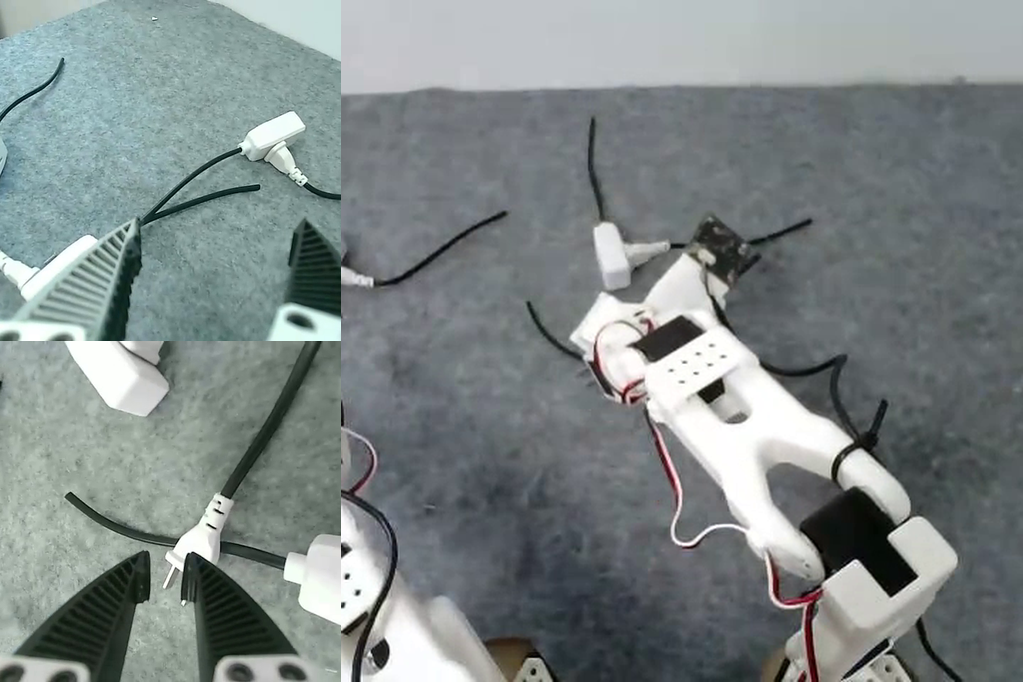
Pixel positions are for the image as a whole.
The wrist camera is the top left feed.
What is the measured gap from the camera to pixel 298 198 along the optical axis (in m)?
0.255

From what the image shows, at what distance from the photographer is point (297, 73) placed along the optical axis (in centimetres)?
35.9

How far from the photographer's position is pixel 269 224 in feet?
0.782

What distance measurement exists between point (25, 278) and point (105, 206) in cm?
7.5

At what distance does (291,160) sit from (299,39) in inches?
9.00

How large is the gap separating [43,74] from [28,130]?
3.16 inches

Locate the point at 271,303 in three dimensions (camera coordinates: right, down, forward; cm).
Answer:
(6.4, 8.4, 20.3)

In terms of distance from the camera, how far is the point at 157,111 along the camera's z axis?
30.6 cm

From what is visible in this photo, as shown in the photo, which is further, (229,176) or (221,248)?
(229,176)

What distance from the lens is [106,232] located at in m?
0.226

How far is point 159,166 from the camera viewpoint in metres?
0.266

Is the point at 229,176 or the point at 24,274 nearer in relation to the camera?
the point at 24,274

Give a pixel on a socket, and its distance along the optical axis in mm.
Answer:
[275,132], 257 mm

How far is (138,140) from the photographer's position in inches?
11.10

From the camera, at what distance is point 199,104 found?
1.039ft

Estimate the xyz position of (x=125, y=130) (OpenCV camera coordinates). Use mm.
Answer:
(-40, -35, 288)

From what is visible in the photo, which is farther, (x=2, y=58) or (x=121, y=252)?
(x=2, y=58)

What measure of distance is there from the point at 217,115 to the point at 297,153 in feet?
0.267
